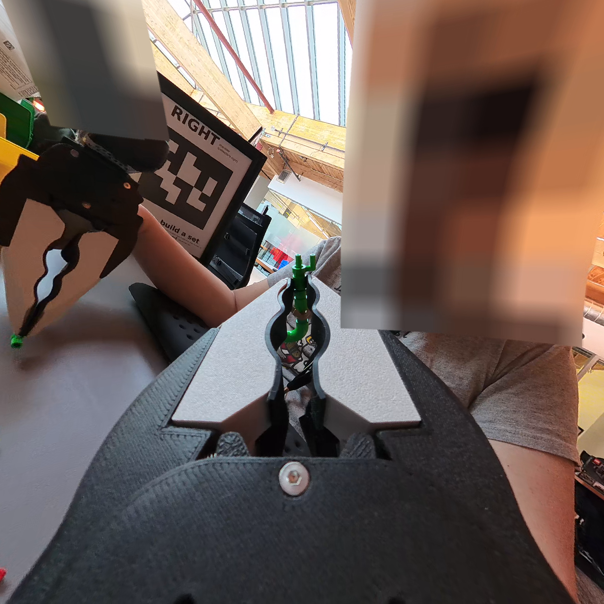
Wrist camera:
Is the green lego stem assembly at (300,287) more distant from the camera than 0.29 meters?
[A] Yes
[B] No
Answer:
B
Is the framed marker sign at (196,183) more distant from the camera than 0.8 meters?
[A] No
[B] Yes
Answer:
A
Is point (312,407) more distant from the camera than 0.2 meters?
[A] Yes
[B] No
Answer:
B
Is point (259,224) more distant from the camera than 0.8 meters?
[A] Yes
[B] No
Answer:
A
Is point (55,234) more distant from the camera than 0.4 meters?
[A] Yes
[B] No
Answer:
B
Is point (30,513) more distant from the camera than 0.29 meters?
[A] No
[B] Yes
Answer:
A
